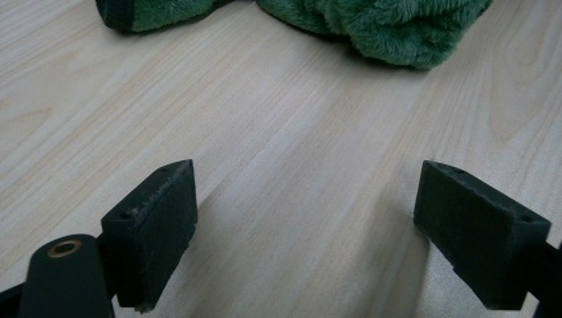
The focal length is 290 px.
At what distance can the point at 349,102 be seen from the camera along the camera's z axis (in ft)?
0.422

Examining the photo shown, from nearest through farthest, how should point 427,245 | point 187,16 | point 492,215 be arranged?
point 492,215, point 427,245, point 187,16

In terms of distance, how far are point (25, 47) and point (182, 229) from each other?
144mm

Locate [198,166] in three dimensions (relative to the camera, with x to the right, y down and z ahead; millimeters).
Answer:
(-33, 3, 114)

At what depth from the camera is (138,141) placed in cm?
11.9

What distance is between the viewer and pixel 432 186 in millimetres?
82

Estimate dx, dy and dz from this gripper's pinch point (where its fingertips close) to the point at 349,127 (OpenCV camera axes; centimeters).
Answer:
(1.9, -2.1, 0.9)

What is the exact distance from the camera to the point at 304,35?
14.9cm

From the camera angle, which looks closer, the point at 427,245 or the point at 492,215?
the point at 492,215

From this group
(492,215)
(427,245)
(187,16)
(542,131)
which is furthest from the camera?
(187,16)

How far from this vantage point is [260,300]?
91 millimetres

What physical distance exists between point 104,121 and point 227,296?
9.0 centimetres

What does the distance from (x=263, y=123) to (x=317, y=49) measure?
5.2cm

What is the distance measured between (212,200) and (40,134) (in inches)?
3.21

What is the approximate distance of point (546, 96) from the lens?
0.131m

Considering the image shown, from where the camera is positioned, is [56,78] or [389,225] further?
[56,78]

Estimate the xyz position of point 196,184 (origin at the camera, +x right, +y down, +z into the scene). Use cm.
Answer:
(-3.2, 1.0, 11.0)

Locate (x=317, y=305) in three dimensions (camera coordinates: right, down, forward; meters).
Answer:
(0.011, 0.046, 0.091)

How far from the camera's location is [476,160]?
11.5 cm

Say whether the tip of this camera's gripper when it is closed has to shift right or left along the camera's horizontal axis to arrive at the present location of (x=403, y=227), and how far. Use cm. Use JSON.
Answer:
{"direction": "right", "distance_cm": 3.4}

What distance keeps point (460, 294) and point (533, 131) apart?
0.080 meters

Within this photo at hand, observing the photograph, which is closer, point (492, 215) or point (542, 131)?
point (492, 215)

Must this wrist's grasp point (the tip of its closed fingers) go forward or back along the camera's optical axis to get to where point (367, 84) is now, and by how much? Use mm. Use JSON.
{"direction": "forward", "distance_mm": 20}

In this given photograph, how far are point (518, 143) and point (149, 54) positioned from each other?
17.3 centimetres

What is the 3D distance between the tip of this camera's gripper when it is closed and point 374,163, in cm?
2.8

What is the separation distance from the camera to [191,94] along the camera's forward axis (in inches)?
5.15

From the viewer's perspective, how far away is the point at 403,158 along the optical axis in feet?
0.378
